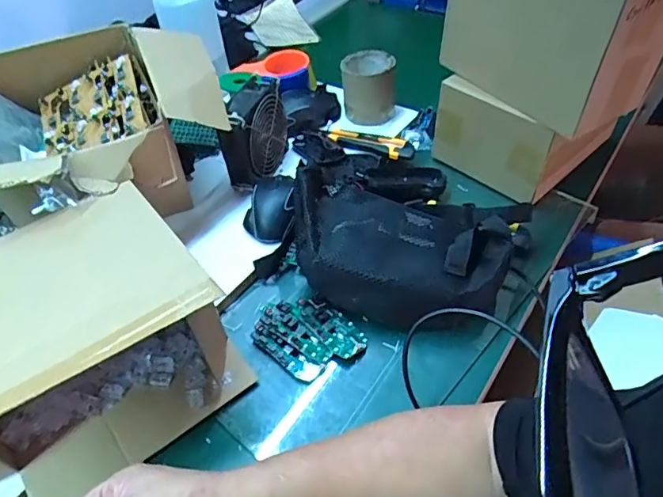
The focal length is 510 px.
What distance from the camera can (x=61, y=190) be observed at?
52.6 cm

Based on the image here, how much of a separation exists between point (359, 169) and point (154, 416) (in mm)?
420

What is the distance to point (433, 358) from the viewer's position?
0.55 m

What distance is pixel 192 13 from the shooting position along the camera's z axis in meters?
0.84

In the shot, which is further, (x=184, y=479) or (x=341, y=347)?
(x=341, y=347)

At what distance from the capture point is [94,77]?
2.201 feet

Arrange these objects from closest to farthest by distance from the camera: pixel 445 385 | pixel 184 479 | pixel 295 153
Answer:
1. pixel 184 479
2. pixel 445 385
3. pixel 295 153

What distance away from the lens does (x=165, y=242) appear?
0.49m

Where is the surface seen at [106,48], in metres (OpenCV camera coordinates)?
(-0.308, -0.274, 0.702)

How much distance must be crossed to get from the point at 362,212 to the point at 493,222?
0.15 m

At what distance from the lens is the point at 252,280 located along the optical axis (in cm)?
62.6

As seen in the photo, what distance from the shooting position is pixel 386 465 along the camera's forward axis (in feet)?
1.31

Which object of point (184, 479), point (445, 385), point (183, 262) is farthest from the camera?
point (445, 385)

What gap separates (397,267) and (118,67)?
1.422 feet

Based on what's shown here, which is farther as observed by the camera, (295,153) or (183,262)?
(295,153)

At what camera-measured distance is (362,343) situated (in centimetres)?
55.3

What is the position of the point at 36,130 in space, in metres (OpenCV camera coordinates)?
(-0.378, -0.151, 0.658)

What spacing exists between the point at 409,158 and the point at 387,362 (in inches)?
12.55

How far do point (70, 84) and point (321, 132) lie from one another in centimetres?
35.0

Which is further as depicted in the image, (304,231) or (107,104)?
(107,104)

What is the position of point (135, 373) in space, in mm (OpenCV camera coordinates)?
(-201, 128, 525)

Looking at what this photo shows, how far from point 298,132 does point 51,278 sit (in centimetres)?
43.4

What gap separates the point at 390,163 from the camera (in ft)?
2.41
